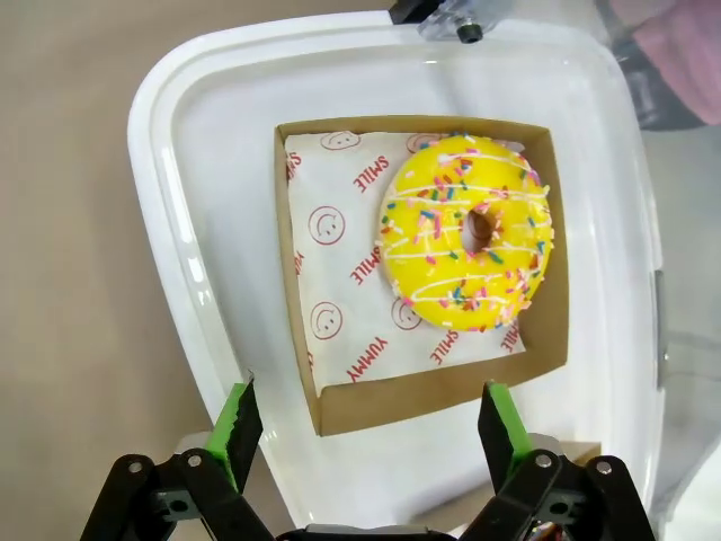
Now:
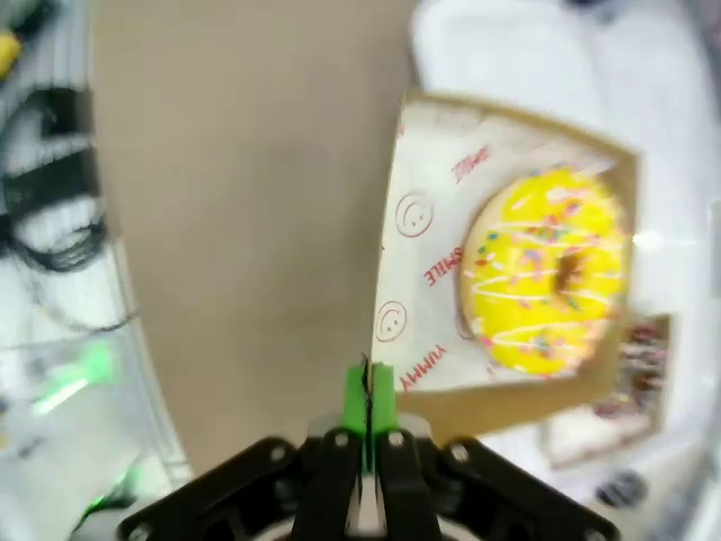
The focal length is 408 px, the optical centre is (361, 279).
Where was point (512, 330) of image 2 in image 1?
moved
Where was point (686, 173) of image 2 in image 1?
[609, 238]
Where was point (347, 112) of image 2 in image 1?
[48, 272]
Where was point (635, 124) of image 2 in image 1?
hidden
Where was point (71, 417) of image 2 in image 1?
out of view
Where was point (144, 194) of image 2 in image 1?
out of view
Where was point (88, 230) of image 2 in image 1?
out of view
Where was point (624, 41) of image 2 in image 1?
[502, 55]
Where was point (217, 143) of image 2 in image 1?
out of view
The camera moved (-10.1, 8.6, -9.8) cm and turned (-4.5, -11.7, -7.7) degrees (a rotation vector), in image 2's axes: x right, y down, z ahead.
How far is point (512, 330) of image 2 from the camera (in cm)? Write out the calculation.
Same point in image 1: it moved, so can't triangulate
Depth ≈ 17.9 cm
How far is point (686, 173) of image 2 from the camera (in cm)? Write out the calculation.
Same point in image 1: (609, 238)
Lens distortion: too large to triangulate
Depth ≈ 30.2 cm
